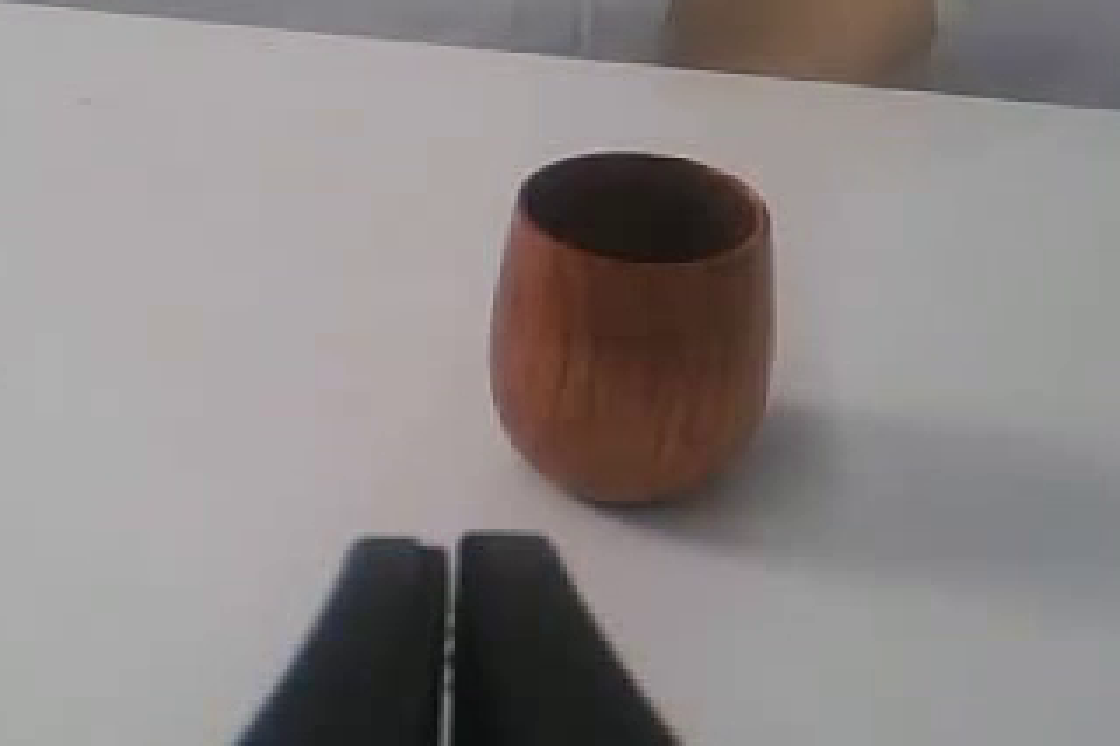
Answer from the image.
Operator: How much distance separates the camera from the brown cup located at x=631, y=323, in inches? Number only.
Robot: 16.7
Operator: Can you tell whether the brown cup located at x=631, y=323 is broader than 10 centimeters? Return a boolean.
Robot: False
